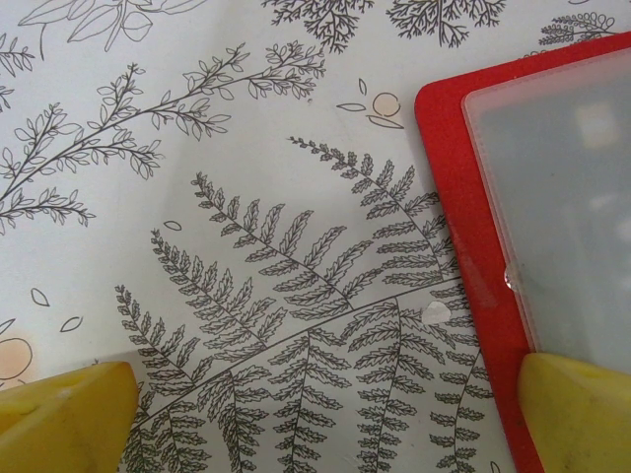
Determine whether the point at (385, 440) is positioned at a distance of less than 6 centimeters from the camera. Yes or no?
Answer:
No.
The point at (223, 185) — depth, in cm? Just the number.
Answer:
10.7
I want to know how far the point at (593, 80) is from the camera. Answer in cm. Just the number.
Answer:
10.1
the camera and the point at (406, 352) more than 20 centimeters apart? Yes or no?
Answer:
No.
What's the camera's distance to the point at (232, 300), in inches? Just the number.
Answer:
4.1
